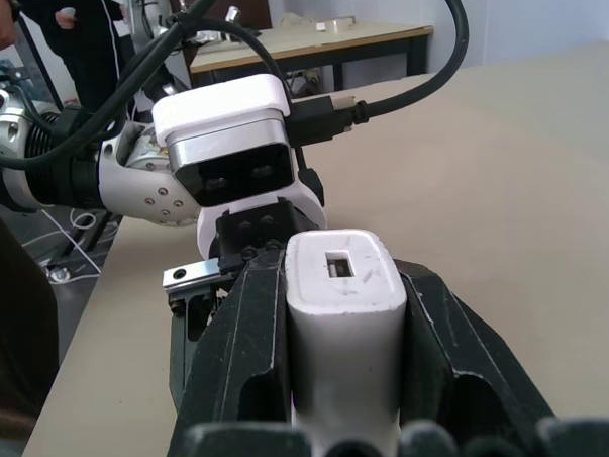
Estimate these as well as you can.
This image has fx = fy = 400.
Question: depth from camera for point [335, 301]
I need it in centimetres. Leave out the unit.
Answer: 7.0

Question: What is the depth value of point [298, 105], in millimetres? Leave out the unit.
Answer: 162

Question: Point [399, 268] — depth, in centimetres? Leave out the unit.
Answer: 8.4

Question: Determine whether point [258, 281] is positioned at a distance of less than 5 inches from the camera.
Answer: yes

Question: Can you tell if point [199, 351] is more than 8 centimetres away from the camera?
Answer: no

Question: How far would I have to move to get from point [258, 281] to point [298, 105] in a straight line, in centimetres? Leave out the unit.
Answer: 10.5

